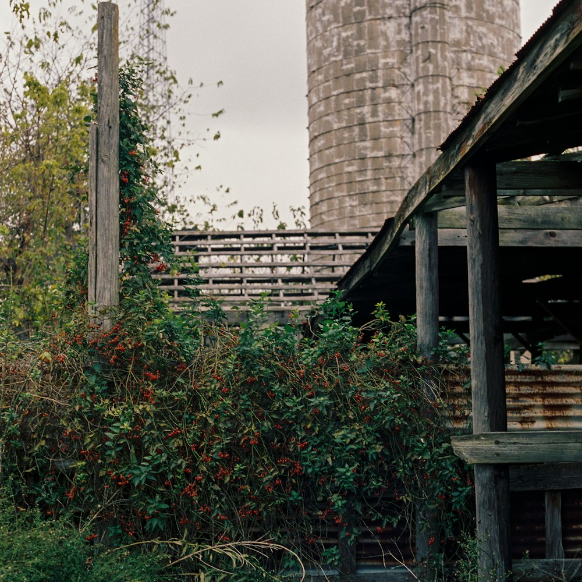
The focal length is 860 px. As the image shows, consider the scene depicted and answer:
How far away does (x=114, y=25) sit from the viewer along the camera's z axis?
838 cm

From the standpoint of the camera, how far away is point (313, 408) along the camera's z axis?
24.3 feet

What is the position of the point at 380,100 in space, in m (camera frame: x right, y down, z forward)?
(1.94, -4.12, 18.67)

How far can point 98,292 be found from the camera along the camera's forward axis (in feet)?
26.0

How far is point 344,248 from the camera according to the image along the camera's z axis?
16.5 metres

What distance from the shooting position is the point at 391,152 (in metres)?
18.6

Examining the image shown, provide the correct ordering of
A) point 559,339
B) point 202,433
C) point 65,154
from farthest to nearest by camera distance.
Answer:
1. point 559,339
2. point 65,154
3. point 202,433

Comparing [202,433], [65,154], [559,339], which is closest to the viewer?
[202,433]

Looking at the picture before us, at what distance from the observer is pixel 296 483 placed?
7488 millimetres

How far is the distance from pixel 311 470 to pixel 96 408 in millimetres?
1887

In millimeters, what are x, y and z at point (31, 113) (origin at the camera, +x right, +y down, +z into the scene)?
(-4519, -3089, 15023)

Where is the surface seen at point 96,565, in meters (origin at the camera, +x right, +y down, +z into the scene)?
(-1.40, 1.98, 6.23)

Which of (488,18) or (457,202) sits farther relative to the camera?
(488,18)

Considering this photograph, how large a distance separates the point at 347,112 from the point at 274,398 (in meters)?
12.5

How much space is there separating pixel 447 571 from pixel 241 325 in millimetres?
2815

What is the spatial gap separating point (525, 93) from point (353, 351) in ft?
11.0

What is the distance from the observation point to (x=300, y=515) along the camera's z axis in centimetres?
750

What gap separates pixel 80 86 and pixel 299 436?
1017 centimetres

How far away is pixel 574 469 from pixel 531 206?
246cm

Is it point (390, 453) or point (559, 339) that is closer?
point (390, 453)

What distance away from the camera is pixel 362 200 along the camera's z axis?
18938 mm

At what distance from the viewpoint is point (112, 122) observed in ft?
27.0

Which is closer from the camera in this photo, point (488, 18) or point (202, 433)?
point (202, 433)
